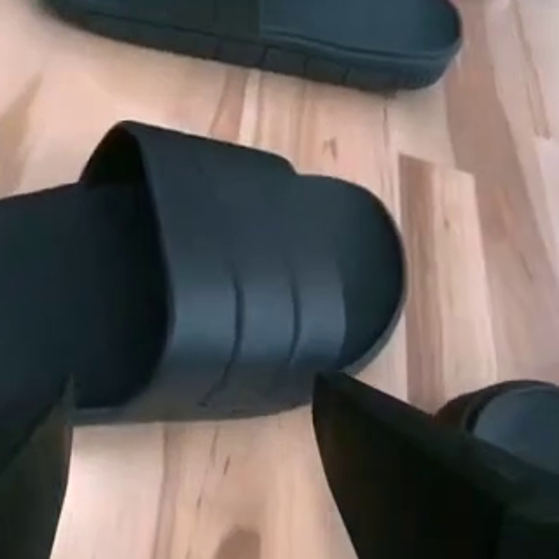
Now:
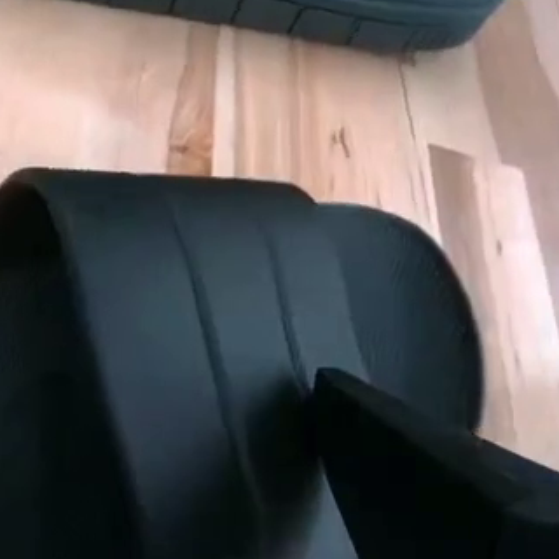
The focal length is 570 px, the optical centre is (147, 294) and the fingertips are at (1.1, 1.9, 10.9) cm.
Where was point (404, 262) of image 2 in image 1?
[359, 213]
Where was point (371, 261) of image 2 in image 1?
[337, 211]
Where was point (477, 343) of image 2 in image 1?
[403, 266]
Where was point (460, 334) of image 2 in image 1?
[392, 260]
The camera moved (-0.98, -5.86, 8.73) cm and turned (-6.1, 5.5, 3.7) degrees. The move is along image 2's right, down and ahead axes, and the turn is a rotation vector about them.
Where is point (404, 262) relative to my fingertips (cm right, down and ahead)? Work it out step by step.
Same point in image 1: (359, 213)
Lens distortion: small
Without the rotation = (359, 213) rotated by (6.1, -5.5, -3.7) degrees = (295, 142)
Parallax in y = 142 - 262 = -120 px
Pixels from centre = 142 - 294 = -152 px
Depth = (focal length · move down - pixels from centre · move ahead) / parallax = (570 · (-5.86) - (-152) · 8.73) / (-120) = (-3340.2 - (-1326.96)) / (-120) = -2013.24 / (-120) = 16.8 cm
Right of the camera = (x - centre x) · depth / focal length = (404 - 147) · 16.8 / 570 = 7.6 cm
Down from the camera = (y - centre y) · depth / focal length = (262 - 294) · 16.8 / 570 = -0.9 cm
Offset = (right, down, depth) - fingertips = (7.6, -0.9, 16.8) - (1.1, 1.9, 10.9) = (6.5, -2.8, 5.9) cm
Between the fingers? no
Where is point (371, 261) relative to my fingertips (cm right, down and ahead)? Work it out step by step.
Same point in image 1: (337, 211)
Lens distortion: small
Without the rotation = (337, 211) rotated by (6.1, -5.5, -3.7) degrees = (274, 140)
Parallax in y = 140 - 261 = -121 px
Pixels from centre = 140 - 294 = -154 px
Depth = (focal length · move down - pixels from centre · move ahead) / parallax = (570 · (-5.86) - (-154) · 8.73) / (-121) = (-3340.2 - (-1344.42)) / (-121) = -1995.78 / (-121) = 16.5 cm
Right of the camera = (x - centre x) · depth / focal length = (371 - 147) · 16.5 / 570 = 6.5 cm
Down from the camera = (y - centre y) · depth / focal length = (261 - 294) · 16.5 / 570 = -1.0 cm
Offset = (right, down, depth) - fingertips = (6.5, -1.0, 16.5) - (1.1, 1.9, 10.9) = (5.4, -2.9, 5.6) cm
Between the fingers? no
